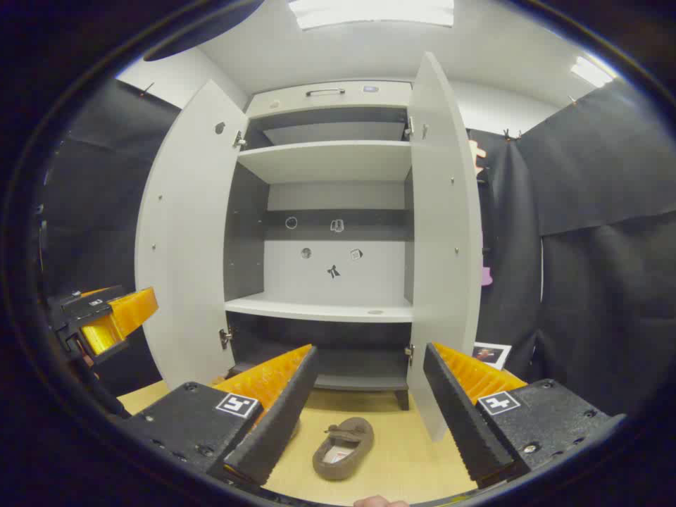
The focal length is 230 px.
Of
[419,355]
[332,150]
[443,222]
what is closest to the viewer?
[443,222]

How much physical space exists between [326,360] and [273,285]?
0.350 metres

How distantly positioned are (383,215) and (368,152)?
0.261m

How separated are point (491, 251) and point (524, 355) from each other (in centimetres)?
71.2

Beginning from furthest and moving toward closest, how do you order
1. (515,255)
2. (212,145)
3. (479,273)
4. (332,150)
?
(515,255), (332,150), (212,145), (479,273)

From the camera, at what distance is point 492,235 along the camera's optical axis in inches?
35.31

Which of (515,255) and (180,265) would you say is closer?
(180,265)

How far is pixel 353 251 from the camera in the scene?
0.736 m

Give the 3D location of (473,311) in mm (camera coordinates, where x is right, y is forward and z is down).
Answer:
(139, 197, 69)

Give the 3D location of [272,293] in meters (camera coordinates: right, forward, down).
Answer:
(-0.234, 0.768, 0.160)

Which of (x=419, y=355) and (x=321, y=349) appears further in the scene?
(x=321, y=349)

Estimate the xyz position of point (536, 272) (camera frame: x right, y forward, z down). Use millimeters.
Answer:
(982, 798, 105)

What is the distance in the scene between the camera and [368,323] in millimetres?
704

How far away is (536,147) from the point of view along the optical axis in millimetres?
706

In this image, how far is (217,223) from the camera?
491 millimetres

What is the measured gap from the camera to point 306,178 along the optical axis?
2.404 ft

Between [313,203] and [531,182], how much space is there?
1129mm

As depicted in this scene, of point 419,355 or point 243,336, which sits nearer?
point 419,355

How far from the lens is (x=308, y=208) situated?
2.515 ft

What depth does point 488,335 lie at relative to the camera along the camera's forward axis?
0.885 m

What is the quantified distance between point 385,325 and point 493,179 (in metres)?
0.968

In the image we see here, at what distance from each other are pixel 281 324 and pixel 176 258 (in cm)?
49.0

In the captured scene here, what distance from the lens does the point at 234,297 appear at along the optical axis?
0.573 m
